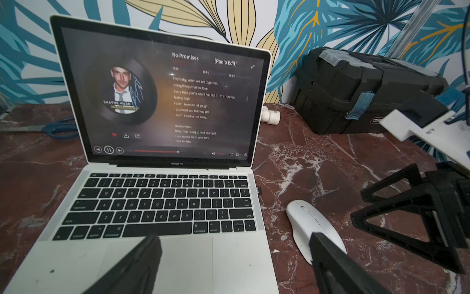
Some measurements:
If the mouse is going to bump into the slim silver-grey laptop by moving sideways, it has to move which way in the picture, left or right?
left
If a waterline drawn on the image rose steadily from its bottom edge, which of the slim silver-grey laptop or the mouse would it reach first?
the mouse
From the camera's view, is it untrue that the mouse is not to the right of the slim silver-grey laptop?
yes
